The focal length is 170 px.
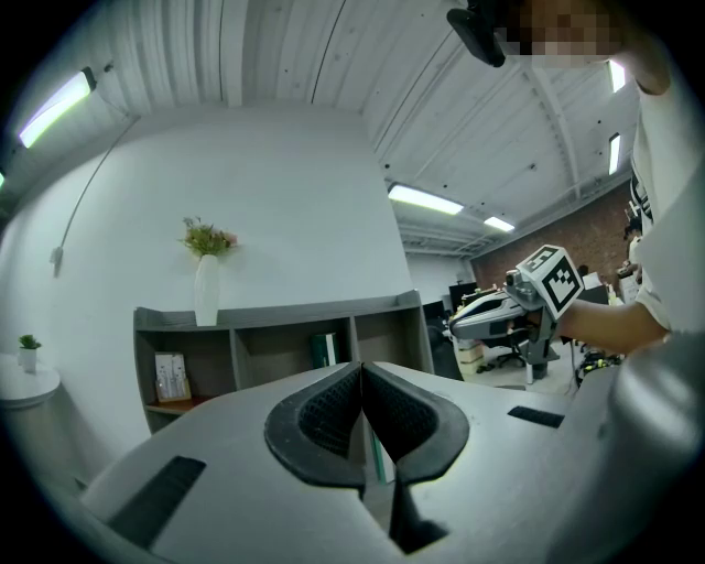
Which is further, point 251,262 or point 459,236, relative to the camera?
point 459,236

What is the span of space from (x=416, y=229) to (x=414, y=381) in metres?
3.350

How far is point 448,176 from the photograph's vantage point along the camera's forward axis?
189.5cm

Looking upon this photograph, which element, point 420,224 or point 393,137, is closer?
point 393,137

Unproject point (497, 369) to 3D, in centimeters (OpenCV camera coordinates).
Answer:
(230.3, 142.3, 200.7)

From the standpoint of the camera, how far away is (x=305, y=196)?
0.654m

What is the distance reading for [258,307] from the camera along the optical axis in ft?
1.577

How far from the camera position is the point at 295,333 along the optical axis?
1.662ft

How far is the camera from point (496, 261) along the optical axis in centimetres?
418.3

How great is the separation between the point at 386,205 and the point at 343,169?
11.84 inches

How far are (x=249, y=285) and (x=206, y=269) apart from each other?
0.144 meters

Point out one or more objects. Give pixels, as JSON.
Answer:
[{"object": "small printed box", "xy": [167, 377]}]

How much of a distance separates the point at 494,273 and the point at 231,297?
6032 mm

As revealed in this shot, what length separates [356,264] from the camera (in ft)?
2.145

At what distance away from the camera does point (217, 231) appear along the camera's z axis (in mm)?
414

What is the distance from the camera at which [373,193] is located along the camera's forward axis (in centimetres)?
80.4

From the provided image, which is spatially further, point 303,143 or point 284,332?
point 303,143

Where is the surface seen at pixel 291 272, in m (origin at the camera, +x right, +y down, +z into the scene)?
(-0.220, -0.031, 0.556)
